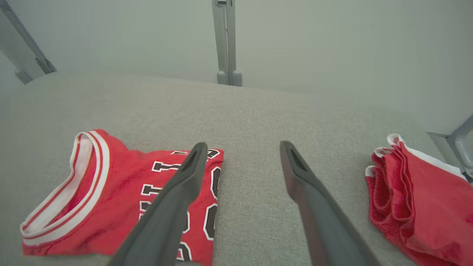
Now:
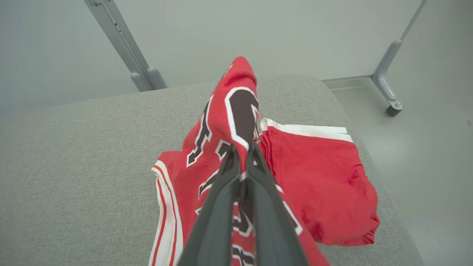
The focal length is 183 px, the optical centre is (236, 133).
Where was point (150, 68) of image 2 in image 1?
[235, 71]
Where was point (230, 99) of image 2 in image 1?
moved
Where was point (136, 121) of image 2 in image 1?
[242, 107]
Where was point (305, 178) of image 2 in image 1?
[436, 200]
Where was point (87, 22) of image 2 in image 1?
[205, 19]
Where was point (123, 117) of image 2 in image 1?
[230, 101]
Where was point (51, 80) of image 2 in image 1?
[150, 59]
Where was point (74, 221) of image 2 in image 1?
hidden
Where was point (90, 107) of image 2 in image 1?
[197, 86]
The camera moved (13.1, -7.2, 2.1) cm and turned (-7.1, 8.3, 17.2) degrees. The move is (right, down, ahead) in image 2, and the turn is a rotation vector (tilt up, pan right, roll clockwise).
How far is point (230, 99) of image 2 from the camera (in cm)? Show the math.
Same point in image 1: it moved, so can't triangulate
Depth by eye ≈ 11.0 cm
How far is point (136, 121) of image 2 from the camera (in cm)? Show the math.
Same point in image 1: (242, 107)
Lens distortion: small
With the camera's turn undone = (242, 107) rotated by (7.1, -8.3, -17.2) degrees = (204, 87)
Parallax in x = 204 − 136 = 68 px
Pixels from centre = 204 − 236 = -32 px
Depth = (focal length × move right − pixels from centre × move ahead) / parallax = (183 × 13.1 − (-32) × 2.1) / 68 = (2397.3 − (-67.2)) / 68 = 2464.5 / 68 = 36.2 cm
